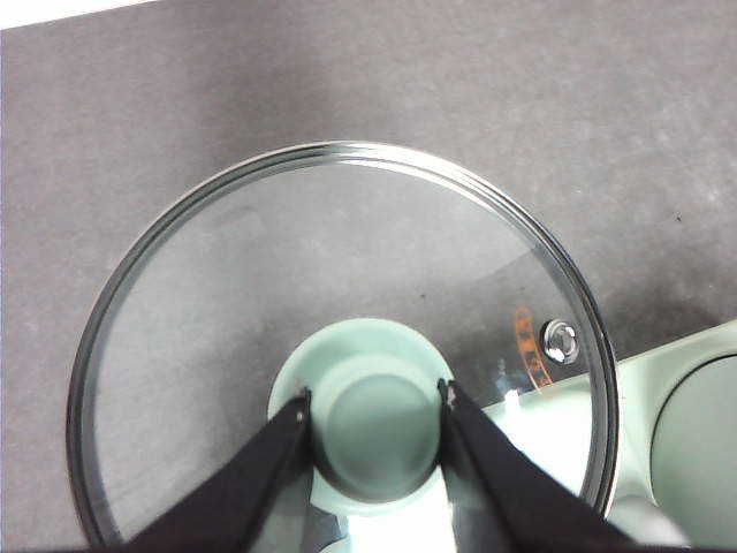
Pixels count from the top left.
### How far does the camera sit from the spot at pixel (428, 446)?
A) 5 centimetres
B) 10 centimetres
B

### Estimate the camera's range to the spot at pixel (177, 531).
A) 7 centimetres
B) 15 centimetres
A

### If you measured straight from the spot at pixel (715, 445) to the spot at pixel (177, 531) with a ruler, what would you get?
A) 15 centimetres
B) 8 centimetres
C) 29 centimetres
C

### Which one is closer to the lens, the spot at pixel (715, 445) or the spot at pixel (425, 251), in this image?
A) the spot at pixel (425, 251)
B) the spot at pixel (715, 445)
B

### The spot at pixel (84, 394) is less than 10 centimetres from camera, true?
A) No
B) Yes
A

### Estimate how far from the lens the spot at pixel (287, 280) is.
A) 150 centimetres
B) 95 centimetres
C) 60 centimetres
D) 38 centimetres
D

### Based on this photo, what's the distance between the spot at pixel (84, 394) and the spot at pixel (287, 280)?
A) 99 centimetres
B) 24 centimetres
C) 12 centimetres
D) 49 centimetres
B

